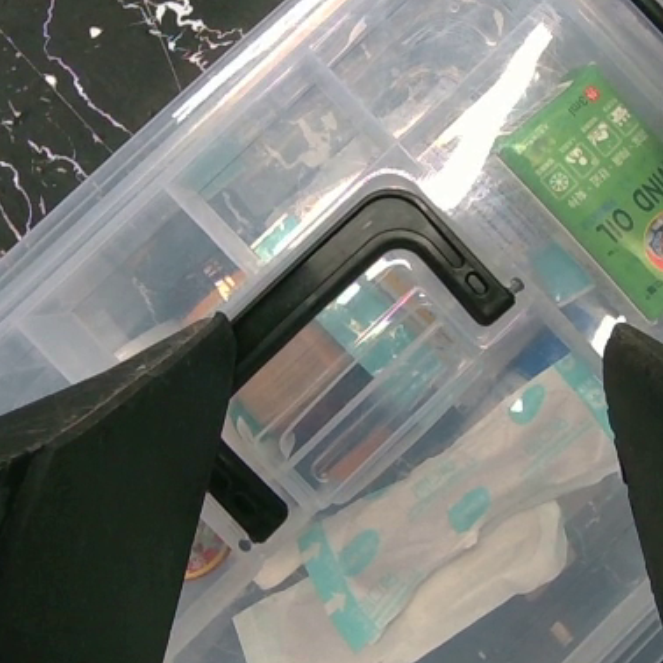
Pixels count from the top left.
- how far forward along the approach axis is the green label relative to the finger tips
(A) 0.040 m
(B) 0.074 m
- A
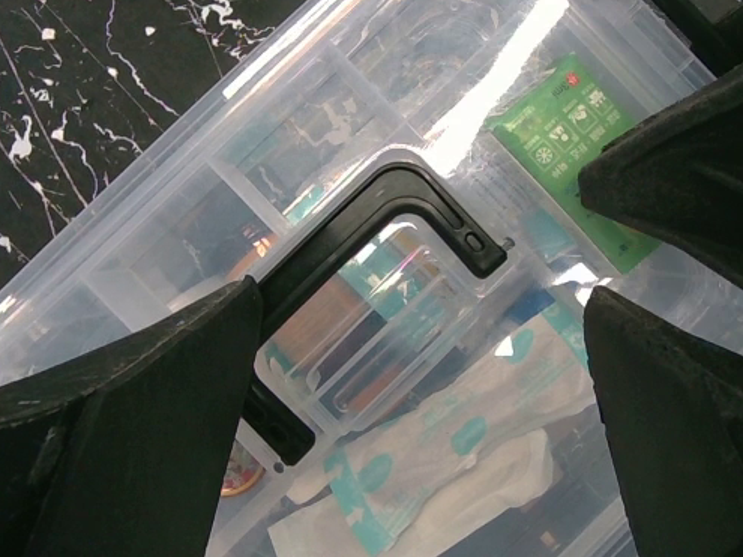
- how far forward along the approach axis is the green label relative to the finger tips
(A) 0.005 m
(B) 0.043 m
(C) 0.021 m
(D) 0.011 m
- B
